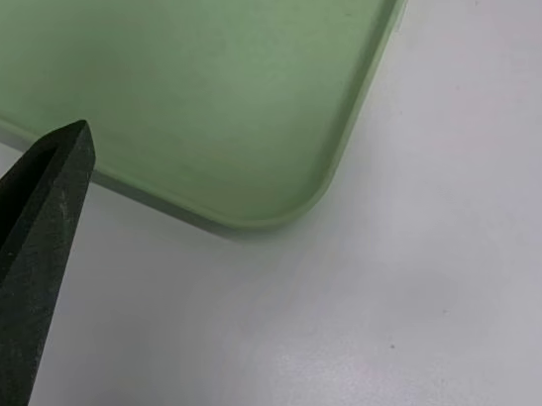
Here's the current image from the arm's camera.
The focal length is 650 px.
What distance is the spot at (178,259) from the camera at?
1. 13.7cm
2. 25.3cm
2
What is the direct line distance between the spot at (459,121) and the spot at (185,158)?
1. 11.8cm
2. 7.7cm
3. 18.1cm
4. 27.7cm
1
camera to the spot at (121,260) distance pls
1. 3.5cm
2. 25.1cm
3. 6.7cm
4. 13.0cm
2
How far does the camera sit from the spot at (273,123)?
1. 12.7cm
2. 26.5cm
2
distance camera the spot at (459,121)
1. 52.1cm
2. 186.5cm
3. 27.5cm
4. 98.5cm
3
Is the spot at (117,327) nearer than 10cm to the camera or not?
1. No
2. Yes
1
